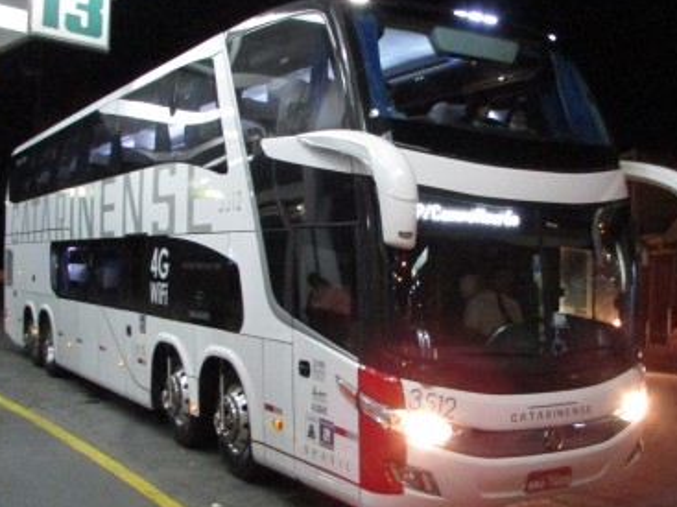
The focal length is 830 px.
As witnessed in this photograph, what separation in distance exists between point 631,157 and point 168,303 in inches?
739

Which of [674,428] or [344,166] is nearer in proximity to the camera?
[344,166]

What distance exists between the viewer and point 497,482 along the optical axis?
5416 millimetres

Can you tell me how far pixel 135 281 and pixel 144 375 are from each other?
1.11 meters

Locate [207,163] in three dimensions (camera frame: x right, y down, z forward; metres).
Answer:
(-1.24, -0.86, 7.93)

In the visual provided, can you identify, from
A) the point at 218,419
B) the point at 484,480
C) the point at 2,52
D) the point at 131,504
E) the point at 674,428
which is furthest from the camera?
the point at 2,52

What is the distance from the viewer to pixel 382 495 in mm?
5363

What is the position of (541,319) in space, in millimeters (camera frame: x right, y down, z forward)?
(1442, 471, 5863)

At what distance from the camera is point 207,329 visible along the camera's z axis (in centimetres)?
792

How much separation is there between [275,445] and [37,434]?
12.6 feet

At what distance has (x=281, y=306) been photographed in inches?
257

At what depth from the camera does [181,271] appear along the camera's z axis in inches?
336

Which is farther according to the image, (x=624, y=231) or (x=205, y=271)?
(x=205, y=271)

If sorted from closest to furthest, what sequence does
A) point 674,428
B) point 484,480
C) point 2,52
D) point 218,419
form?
point 484,480 → point 218,419 → point 674,428 → point 2,52

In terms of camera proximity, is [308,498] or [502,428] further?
[308,498]

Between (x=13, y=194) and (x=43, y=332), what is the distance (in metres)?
3.56

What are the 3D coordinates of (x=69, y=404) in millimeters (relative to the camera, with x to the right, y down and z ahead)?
(-3581, 2012, 11186)

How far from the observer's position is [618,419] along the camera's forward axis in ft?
19.8

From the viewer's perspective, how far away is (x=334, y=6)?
243 inches

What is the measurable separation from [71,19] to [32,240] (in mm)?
4620

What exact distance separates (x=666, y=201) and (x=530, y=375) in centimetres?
2219

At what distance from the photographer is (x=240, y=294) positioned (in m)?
7.25

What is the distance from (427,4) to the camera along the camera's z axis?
6619 mm
